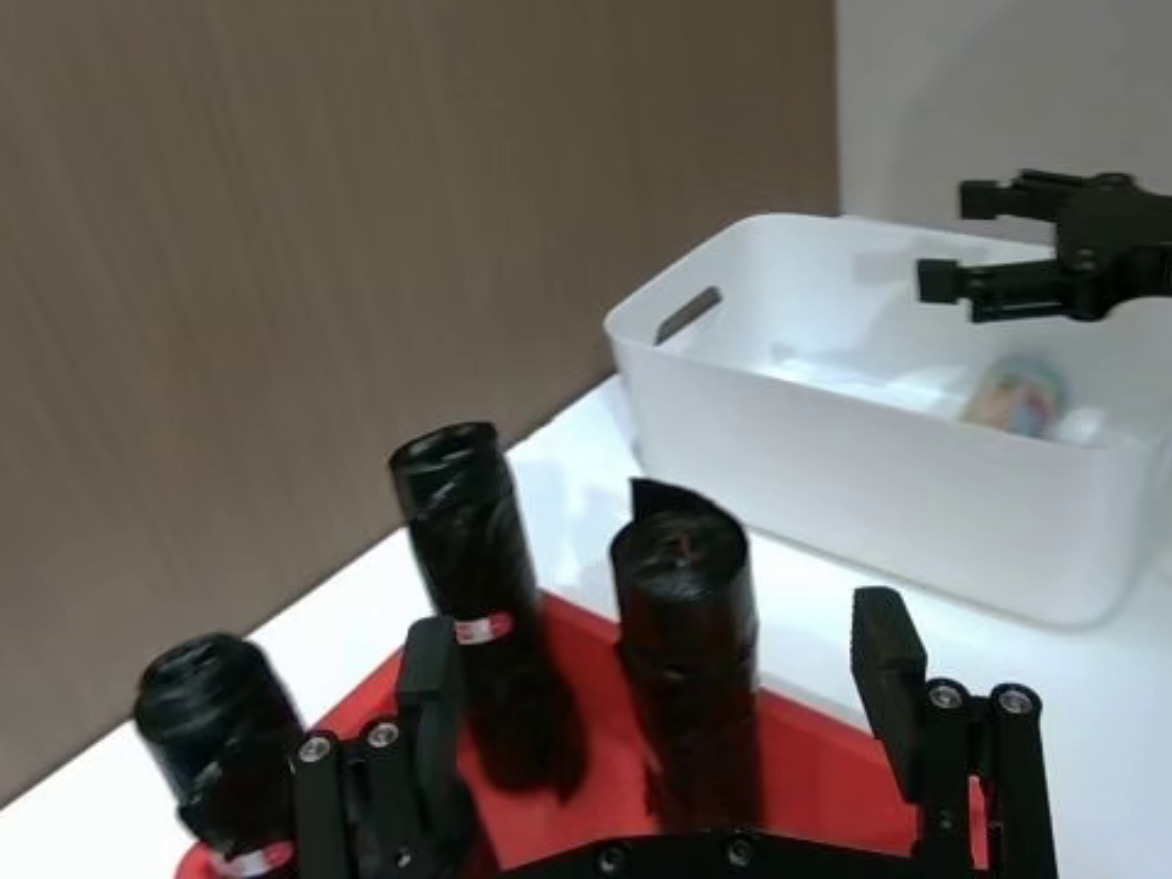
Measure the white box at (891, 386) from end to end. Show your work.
True size ≈ 29.8 cm
Edges: (627, 300), (1162, 474)
Size in pixels = √((1162 − 627)² + (474 − 300)²) = 563 px
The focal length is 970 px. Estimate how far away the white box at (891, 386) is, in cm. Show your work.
Distance from the camera = focal length × true size ÷ size in pixels = 970 × 29.8 ÷ 563 = 51.3 cm
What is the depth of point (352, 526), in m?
0.586
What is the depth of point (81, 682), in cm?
47.7
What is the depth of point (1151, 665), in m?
0.440
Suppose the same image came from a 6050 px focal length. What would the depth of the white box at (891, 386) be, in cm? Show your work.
Distance from the camera = focal length × true size ÷ size in pixels = 6050 × 29.8 ÷ 563 = 320.2 cm
